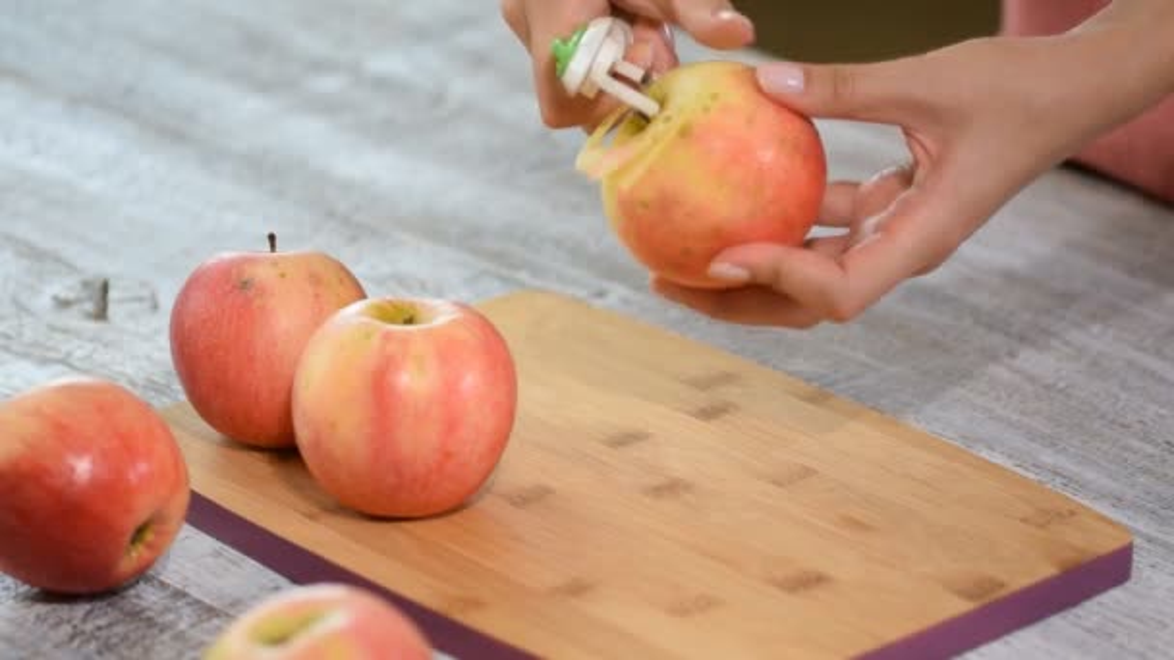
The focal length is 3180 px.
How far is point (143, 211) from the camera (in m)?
1.413
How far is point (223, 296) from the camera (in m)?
1.087
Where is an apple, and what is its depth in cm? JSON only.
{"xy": [705, 170], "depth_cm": 104.7}
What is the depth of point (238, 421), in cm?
109.7
